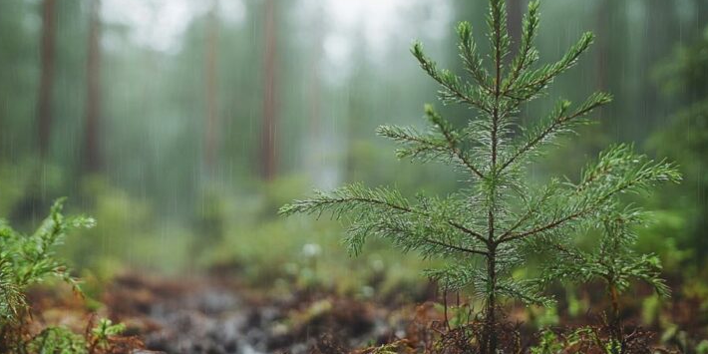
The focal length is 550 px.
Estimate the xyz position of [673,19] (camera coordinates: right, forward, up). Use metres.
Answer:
(10.20, 20.43, 5.03)

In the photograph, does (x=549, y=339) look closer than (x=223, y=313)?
Yes

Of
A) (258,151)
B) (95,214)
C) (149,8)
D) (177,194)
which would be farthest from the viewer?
(177,194)

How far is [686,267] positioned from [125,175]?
29121mm

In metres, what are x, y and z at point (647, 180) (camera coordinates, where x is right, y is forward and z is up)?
(1.40, 2.95, -0.03)

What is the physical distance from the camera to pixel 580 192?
3060mm

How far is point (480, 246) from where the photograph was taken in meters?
3.19

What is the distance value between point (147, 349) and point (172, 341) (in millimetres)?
889

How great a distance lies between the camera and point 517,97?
121 inches

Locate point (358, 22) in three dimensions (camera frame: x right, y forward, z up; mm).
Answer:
(53, 35012, 9350)

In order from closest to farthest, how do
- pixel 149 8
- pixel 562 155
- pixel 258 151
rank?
pixel 562 155, pixel 149 8, pixel 258 151

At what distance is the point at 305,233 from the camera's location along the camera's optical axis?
11.2 meters

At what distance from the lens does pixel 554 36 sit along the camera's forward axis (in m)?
18.5

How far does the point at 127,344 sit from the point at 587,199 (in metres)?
2.78

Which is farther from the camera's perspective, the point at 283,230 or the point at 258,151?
the point at 258,151

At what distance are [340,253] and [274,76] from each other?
12.2m

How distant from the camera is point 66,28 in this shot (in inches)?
715

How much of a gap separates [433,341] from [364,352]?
0.51 metres

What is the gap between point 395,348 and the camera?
337cm

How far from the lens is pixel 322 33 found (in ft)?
106

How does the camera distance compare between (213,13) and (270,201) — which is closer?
(270,201)

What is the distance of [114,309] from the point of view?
5154 millimetres

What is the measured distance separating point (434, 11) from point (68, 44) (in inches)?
568
